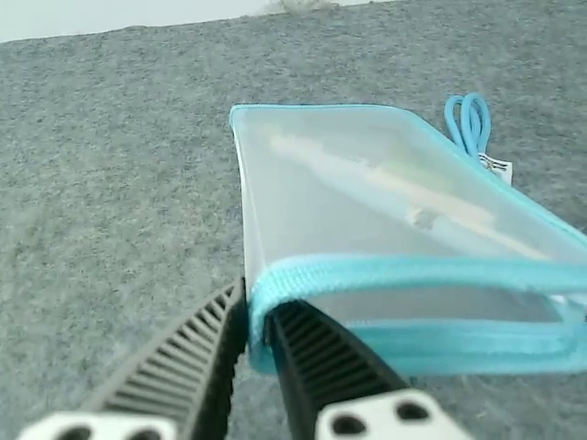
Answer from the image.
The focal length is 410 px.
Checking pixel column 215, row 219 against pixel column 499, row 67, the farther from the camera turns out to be pixel column 499, row 67.
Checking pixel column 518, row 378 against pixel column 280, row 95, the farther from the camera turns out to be pixel column 280, row 95.
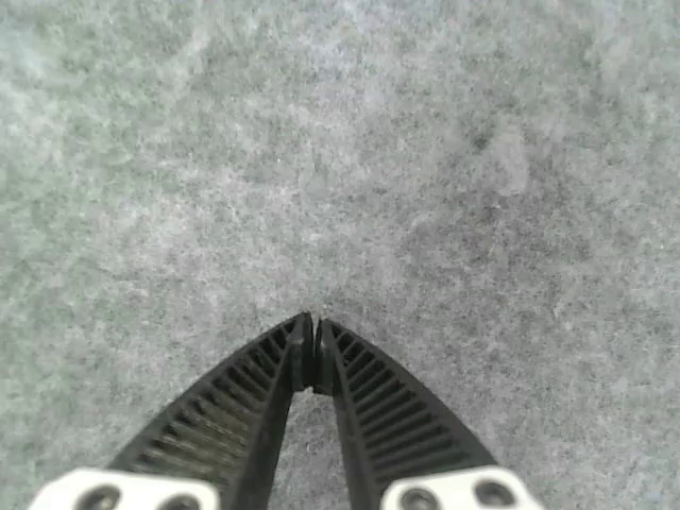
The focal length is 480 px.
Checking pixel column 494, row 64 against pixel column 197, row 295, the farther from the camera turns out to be pixel column 494, row 64.
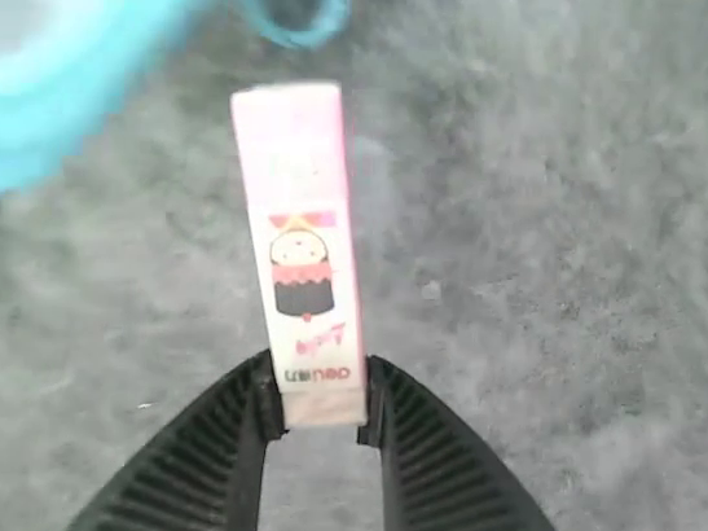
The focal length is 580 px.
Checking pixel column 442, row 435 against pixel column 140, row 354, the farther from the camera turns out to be pixel column 140, row 354.
